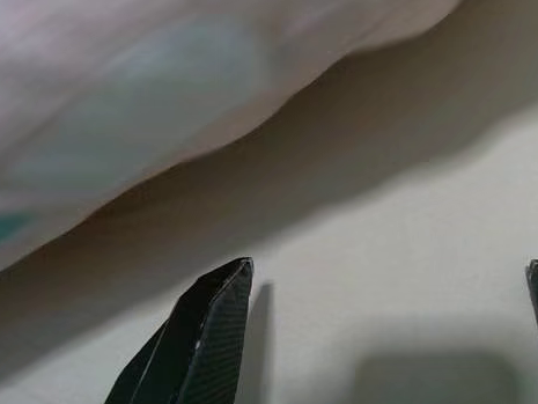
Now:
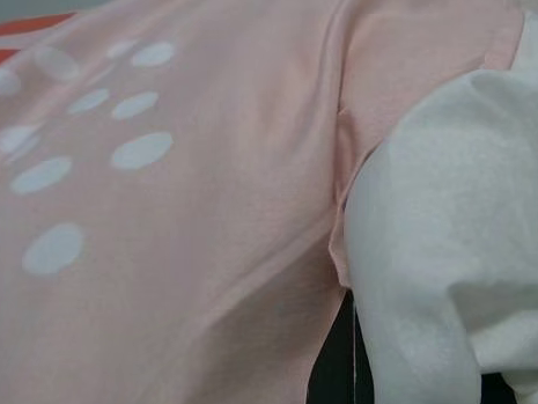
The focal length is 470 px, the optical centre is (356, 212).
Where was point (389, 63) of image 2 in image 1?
out of view
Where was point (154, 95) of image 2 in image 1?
out of view
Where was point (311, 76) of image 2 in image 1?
out of view
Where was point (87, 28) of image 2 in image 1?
out of view
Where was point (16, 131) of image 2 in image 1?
out of view
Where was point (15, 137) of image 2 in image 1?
out of view
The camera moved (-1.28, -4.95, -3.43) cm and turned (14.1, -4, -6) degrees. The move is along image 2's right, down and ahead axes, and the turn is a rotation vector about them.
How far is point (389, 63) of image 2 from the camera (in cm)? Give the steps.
Match in image 1: out of view, so can't triangulate
Depth by eye: about 11.6 cm
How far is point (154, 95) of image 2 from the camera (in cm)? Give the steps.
Match in image 1: out of view, so can't triangulate
Depth by eye: about 13.5 cm
